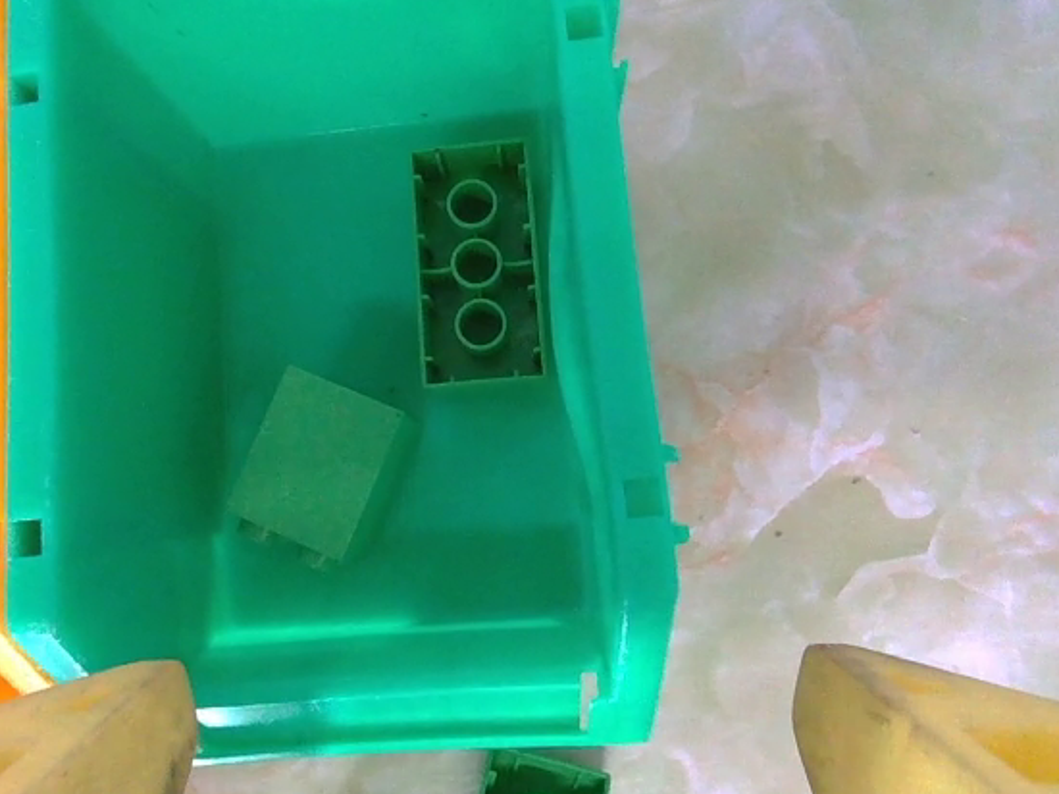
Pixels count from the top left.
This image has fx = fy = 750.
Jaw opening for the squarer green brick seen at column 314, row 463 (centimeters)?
3.2 cm

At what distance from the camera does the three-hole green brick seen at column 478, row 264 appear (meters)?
0.198 m

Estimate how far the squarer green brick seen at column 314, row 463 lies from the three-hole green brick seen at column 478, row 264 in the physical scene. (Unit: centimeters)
6.6 cm

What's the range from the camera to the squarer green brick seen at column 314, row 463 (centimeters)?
18.0 cm

